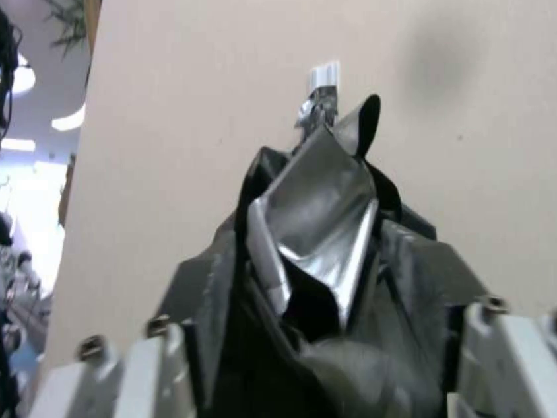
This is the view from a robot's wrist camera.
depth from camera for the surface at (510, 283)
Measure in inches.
Its depth is about 12.0 inches.
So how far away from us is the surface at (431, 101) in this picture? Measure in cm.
The surface at (431, 101) sits about 37.7 centimeters away.
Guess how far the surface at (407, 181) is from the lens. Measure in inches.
Roughly 14.6 inches.
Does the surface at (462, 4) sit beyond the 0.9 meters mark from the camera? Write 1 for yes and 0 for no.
0
